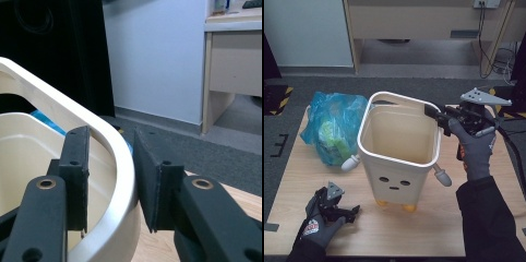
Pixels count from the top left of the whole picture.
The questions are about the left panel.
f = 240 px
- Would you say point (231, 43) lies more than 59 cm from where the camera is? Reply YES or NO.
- YES
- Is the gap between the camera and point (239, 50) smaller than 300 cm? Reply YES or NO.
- YES
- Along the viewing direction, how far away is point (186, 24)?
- 138.5 cm
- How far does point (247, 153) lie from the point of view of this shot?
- 149.6 cm
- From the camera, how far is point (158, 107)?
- 179.6 cm
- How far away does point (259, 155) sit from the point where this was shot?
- 146.9 cm
